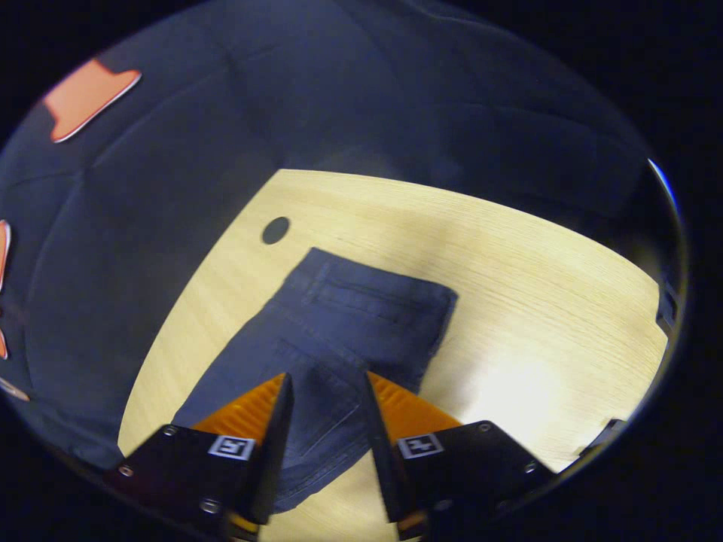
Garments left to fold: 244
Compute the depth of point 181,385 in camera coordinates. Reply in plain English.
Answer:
Its depth is about 25.6 centimeters.
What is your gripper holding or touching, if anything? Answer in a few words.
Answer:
Possibly the dark cloth; unclear.
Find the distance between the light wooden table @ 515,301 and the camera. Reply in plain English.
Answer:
It's about 19.6 centimeters away.
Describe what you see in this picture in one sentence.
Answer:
A folded dark blue piece of fabric lies on a light wooden surface in front of two black and orange gripper fingers, with dark material around the table.
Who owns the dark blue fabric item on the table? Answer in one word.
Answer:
Unknown
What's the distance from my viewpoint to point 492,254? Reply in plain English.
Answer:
I'd say 22.9 centimeters.
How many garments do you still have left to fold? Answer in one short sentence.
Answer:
There are 244 garments left to fold.
